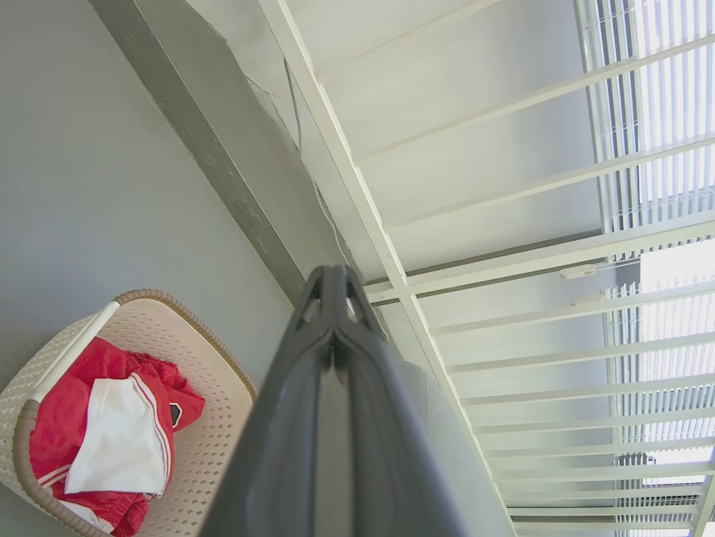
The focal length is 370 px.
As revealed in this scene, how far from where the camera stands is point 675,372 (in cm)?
109.0

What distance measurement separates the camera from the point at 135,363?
45.1 centimetres

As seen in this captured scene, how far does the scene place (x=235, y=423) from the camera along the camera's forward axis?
1.688ft

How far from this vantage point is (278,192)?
840mm

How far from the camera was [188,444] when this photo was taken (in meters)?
0.507

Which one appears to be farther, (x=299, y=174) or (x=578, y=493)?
(x=578, y=493)

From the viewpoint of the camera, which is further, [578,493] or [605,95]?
[578,493]

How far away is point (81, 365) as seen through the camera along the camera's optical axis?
0.381 m

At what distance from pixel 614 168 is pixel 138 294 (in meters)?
0.884

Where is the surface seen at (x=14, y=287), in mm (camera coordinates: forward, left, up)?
(370, 394, -23)

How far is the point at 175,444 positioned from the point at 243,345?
231 mm

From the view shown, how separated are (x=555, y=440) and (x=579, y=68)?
1.176 metres

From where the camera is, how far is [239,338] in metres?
0.712

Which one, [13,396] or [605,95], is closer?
[13,396]

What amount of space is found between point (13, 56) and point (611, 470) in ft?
6.202

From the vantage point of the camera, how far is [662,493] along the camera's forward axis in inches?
51.96

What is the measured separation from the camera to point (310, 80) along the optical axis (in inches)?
27.68

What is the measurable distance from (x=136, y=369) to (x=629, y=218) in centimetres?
104.6

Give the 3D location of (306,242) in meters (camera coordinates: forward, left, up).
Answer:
(0.917, 0.131, 0.068)

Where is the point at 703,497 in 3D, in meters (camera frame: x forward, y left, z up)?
(1.244, -1.130, -0.747)

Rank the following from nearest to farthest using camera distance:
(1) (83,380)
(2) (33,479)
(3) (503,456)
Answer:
(2) (33,479) < (1) (83,380) < (3) (503,456)

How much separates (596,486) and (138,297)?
169.8 cm

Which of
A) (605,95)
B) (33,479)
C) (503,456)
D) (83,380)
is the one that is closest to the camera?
(33,479)
